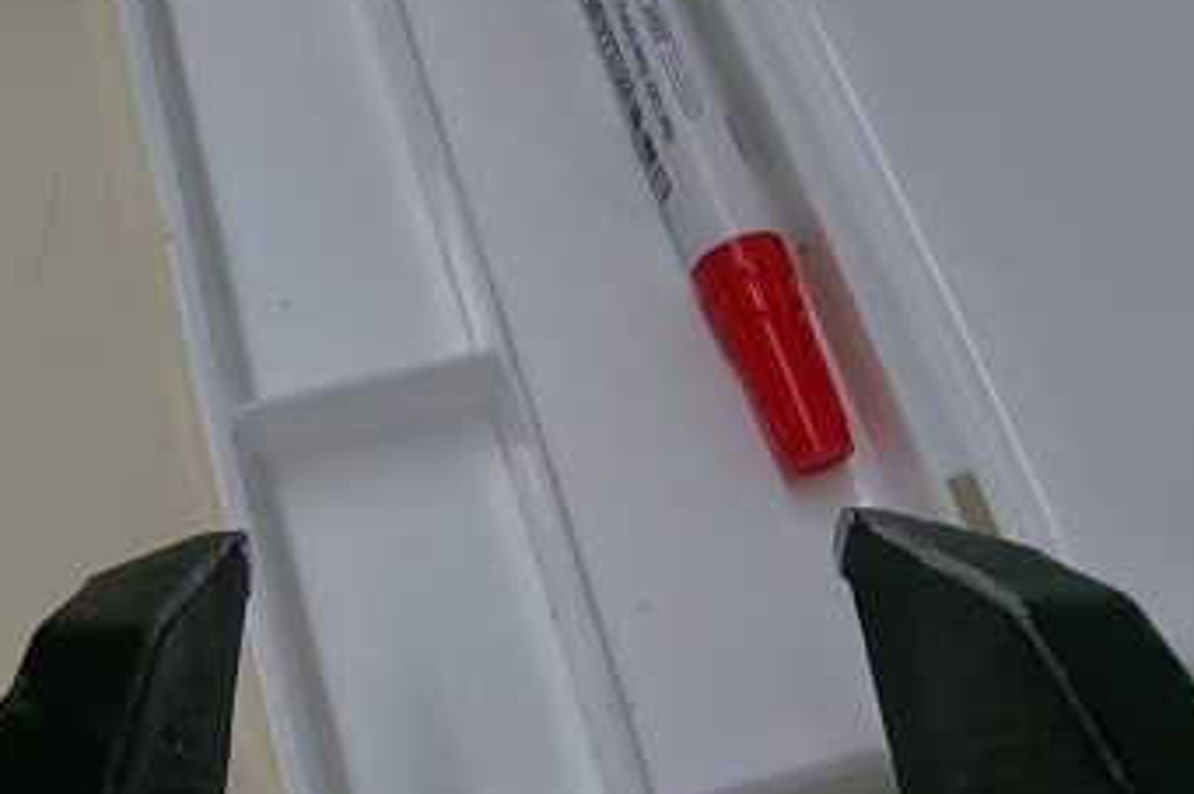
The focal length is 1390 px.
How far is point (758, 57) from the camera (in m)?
0.198
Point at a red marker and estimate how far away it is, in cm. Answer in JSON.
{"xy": [660, 113], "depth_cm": 19.4}
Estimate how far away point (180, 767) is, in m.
0.082
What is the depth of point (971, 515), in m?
0.171
